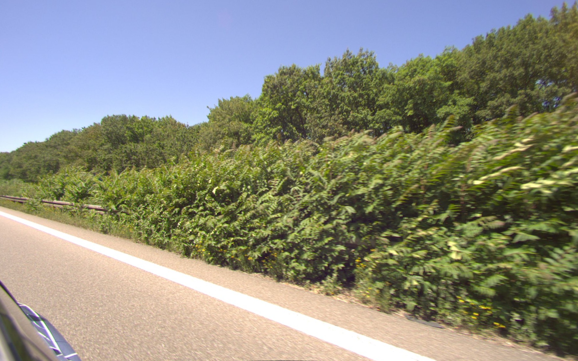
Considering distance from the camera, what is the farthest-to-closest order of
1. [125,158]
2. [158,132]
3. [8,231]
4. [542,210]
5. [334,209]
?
[158,132] → [125,158] → [8,231] → [334,209] → [542,210]

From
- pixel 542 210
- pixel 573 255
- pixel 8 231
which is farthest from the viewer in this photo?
pixel 8 231

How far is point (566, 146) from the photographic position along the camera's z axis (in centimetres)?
299

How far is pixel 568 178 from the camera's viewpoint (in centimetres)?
319

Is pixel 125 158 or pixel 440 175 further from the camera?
pixel 125 158

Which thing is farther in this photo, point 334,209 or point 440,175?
point 334,209

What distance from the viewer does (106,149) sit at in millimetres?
75872

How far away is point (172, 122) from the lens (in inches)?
2930

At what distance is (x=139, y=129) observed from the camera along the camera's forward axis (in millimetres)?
79710

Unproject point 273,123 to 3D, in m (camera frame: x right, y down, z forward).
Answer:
(-1.64, -7.85, 43.27)

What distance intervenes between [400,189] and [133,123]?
285 ft

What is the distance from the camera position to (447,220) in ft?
12.7

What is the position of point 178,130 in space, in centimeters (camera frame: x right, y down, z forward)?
(-2645, -1202, 7495)

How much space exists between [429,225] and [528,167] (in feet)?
3.98

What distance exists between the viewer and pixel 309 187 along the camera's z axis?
5824mm

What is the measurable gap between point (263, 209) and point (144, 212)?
4.80m

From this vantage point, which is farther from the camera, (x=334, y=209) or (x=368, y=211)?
(x=334, y=209)

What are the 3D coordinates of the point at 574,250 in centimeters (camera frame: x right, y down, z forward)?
(270, 64, 279)

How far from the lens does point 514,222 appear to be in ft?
11.2

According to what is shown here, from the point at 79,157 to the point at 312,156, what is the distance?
90.7 meters

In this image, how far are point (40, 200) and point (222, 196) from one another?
47.2 feet

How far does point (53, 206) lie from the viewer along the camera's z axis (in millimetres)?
14494

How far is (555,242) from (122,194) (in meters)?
10.4
